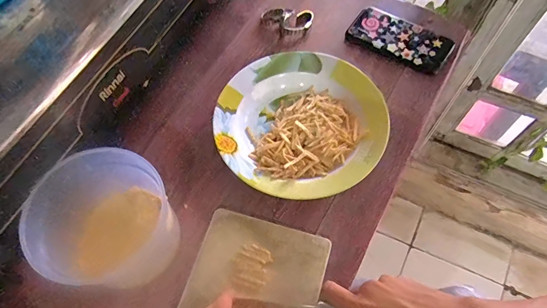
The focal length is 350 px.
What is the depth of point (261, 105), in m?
0.454
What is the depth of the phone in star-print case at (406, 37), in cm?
52.5
